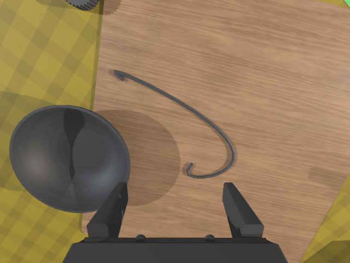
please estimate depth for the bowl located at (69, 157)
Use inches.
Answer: About 12.1 in.
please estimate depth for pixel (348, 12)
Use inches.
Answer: About 9.7 in.
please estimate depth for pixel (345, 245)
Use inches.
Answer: About 14.4 in.
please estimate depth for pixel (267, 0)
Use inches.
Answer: About 9.6 in.
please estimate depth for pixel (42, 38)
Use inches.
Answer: About 10.3 in.
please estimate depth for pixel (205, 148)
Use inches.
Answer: About 12.0 in.
